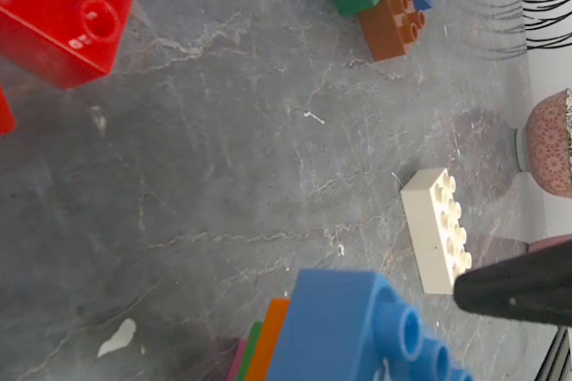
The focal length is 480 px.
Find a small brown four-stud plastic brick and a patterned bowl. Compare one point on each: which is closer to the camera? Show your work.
Small brown four-stud plastic brick: at (391, 23), depth ≈ 25.4 cm
Patterned bowl: at (549, 137), depth ≈ 50.4 cm
Depths: 25.4 < 50.4
Answer: small brown four-stud plastic brick
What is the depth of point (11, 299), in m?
0.107
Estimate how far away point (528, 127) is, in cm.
52.8
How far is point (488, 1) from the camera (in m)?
0.510
